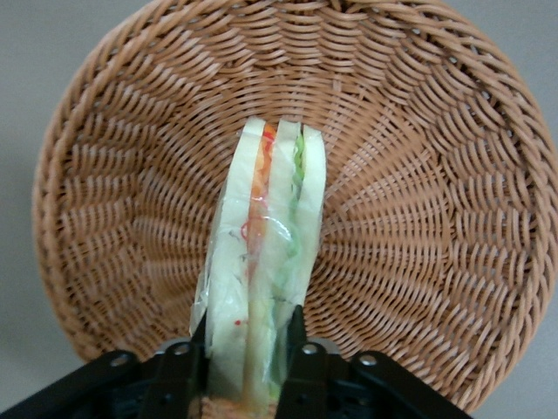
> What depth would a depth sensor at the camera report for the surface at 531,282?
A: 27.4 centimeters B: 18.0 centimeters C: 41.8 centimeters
B
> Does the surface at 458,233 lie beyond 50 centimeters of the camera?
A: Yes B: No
B
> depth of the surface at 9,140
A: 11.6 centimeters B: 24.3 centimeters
B
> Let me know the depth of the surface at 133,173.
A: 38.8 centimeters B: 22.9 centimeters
B
